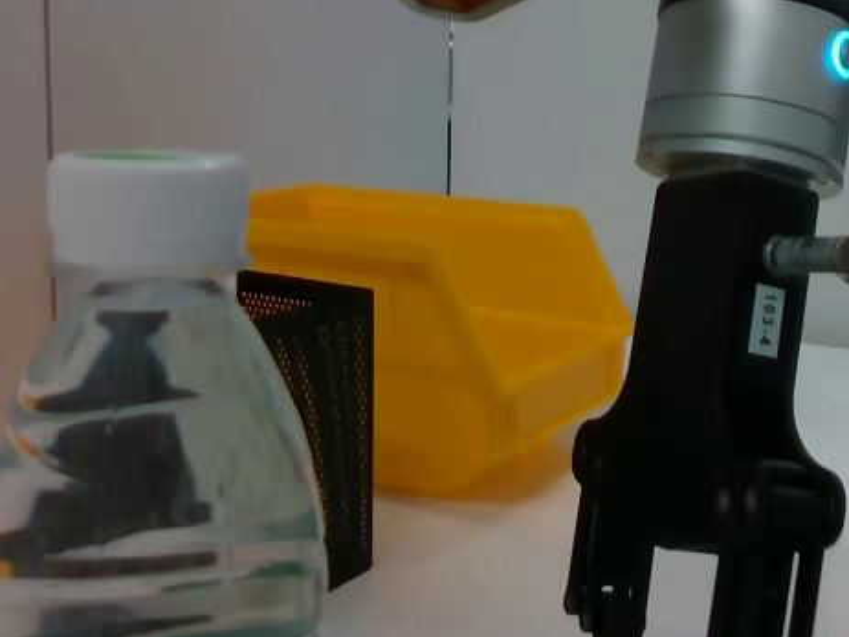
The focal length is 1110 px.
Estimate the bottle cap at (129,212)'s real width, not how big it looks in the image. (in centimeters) I'd put it at 1.9 cm.
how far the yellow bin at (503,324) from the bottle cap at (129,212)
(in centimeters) About 43.8 cm.
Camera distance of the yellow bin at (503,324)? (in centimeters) Roughly 60.7 cm.
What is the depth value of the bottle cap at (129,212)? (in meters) Its depth is about 0.174 m.
